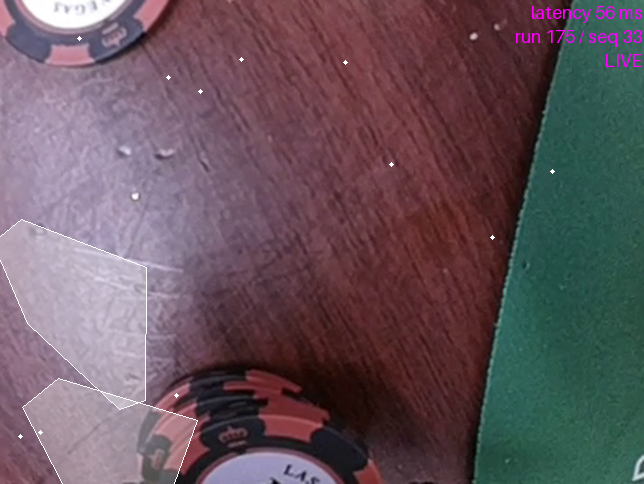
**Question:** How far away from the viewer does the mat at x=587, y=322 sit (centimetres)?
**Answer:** About 10.3 centimetres

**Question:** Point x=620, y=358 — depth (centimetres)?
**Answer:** About 10.6 centimetres

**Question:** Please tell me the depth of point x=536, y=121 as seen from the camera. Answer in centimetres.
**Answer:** About 9.8 centimetres

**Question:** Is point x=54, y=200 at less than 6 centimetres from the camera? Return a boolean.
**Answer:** False

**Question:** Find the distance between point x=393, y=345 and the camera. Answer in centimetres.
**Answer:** About 10.4 centimetres

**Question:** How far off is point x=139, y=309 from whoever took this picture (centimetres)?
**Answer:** About 10.1 centimetres

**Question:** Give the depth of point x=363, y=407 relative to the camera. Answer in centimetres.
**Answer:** About 10.7 centimetres

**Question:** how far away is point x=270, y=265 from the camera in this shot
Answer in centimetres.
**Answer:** About 10.0 centimetres

